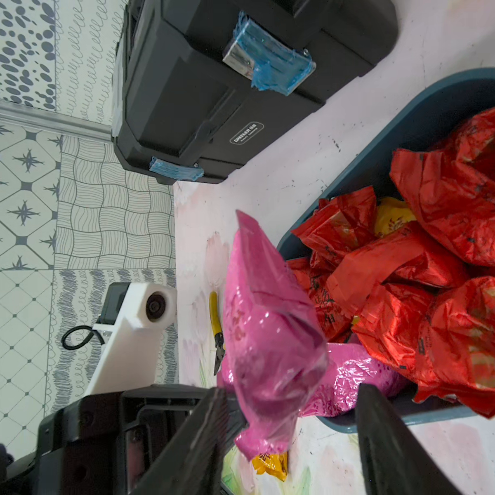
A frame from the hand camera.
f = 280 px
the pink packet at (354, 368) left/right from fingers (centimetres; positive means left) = -5.1
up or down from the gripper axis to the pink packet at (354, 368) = down
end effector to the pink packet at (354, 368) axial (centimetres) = 9.4
